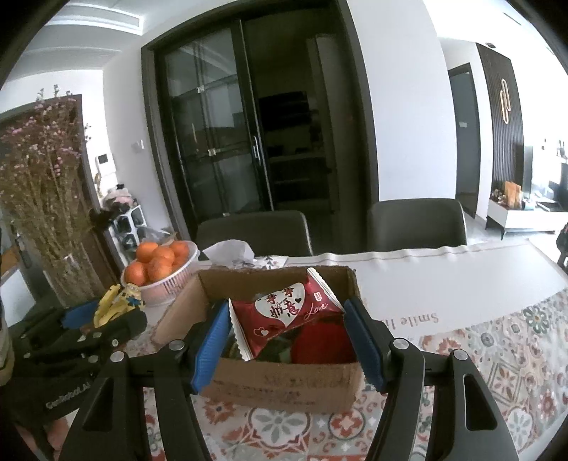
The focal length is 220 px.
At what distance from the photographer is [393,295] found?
0.413 metres

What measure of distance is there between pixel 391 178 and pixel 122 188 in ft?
7.057

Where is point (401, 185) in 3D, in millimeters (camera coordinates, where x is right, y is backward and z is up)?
(725, -1218, 374)

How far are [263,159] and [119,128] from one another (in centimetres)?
134.2

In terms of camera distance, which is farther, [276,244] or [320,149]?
[320,149]

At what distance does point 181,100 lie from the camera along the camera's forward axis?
4.086 ft

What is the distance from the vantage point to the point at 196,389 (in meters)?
0.061

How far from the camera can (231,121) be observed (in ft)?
4.258

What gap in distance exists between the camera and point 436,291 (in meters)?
0.386

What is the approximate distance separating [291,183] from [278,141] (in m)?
0.327

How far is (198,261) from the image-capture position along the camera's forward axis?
662mm

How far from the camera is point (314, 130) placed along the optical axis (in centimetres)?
136.9

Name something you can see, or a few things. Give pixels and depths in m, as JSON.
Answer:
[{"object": "white heart", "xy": [288, 314], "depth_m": 0.108}, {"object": "minion", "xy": [119, 305], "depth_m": 0.132}]

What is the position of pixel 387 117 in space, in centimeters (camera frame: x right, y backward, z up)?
(59.6, -104.0, 75.2)

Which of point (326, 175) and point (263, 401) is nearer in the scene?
point (263, 401)

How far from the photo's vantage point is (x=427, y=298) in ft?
1.243

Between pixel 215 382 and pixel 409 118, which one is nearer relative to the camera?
pixel 215 382

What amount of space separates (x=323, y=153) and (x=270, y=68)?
76.0 centimetres
